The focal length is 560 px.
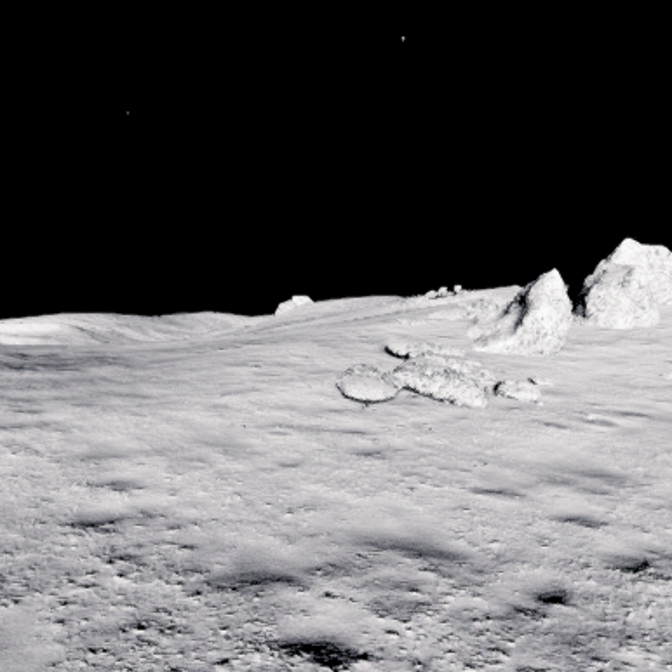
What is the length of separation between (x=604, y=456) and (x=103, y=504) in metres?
7.73

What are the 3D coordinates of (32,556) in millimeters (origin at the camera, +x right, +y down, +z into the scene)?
(-2871, 2119, 5367)

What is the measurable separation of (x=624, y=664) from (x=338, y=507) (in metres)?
3.52

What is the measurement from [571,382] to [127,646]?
12.4 meters

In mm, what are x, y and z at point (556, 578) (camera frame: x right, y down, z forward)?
(2220, 2461, 5342)

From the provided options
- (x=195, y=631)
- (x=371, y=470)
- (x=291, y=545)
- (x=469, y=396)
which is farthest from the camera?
(x=469, y=396)

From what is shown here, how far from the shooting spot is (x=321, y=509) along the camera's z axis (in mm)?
6735

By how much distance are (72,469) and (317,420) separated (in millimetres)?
4235

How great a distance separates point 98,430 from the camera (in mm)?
9328

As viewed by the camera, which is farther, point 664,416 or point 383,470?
point 664,416

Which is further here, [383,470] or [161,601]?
[383,470]

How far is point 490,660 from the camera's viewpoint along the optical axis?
4.06m

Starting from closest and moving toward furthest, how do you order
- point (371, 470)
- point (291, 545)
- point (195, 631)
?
point (195, 631), point (291, 545), point (371, 470)

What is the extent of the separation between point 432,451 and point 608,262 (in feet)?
50.5

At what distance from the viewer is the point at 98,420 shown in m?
9.88

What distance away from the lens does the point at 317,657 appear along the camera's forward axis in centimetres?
400

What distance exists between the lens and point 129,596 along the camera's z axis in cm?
471

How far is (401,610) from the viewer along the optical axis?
4.66 metres

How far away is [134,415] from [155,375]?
4.06 meters

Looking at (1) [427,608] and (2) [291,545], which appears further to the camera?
(2) [291,545]

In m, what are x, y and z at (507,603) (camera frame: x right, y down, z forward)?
(1.57, 2.46, 4.86)

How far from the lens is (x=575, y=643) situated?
4.33 meters

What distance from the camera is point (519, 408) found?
11559 mm
